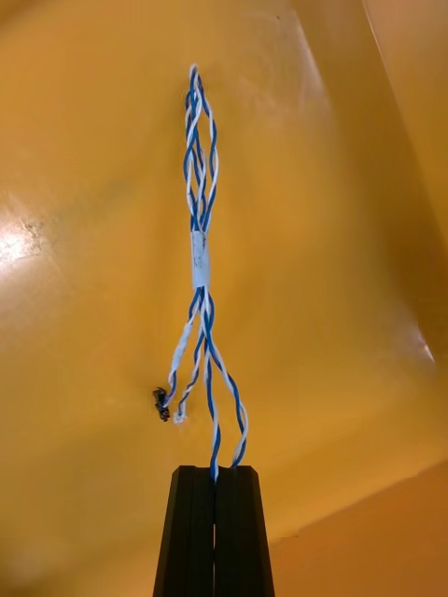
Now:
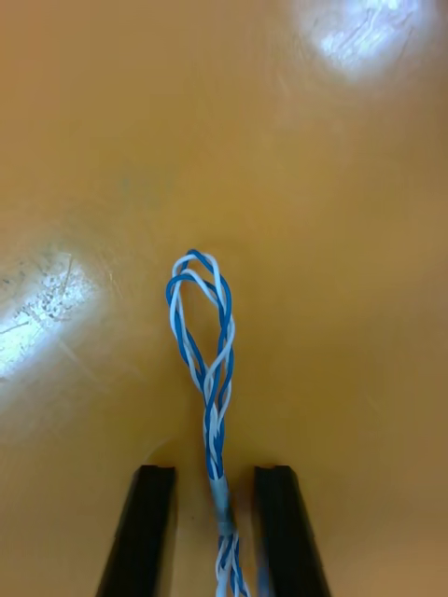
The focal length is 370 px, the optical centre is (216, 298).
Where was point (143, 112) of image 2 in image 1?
[134, 143]
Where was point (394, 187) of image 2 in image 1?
[269, 211]
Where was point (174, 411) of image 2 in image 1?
[124, 324]
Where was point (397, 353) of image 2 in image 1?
[260, 306]
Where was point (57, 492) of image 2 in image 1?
[38, 370]
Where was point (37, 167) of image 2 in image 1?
[64, 161]
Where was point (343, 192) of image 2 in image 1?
[241, 209]
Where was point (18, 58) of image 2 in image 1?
[64, 96]
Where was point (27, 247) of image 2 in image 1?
[48, 208]
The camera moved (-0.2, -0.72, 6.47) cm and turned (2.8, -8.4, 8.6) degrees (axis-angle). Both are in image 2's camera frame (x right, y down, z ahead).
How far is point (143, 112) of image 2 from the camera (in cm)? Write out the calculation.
Same point in image 1: (134, 143)
Lens distortion: small
Corrected for the turn = (134, 143) rotated by (-2.8, 8.4, -8.6) degrees = (170, 177)
Disparity in y = 177 − 112 = 65 px
Pixels from centre = 177 − 298 = -121 px
Depth = (focal length × move down − pixels from centre × move ahead) / disparity = (370 × (-0.72) − (-121) × 6.47) / 65 = (-266.4 − (-782.87)) / 65 = 516.47 / 65 = 7.9 cm
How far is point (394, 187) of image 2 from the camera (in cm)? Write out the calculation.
Same point in image 1: (269, 211)
Lens distortion: small
Corrected for the turn = (269, 211) rotated by (-2.8, 8.4, -8.6) degrees = (312, 216)
Disparity in x = 312 − 394 = -82 px
Pixels from centre = 312 − 216 = 96 px
Depth = (focal length × move right − pixels from centre × move ahead) / disparity = (370 × (-0.2) − 96 × 6.47) / (-82) = (-74 − 621.12) / (-82) = -695.12 / (-82) = 8.5 cm
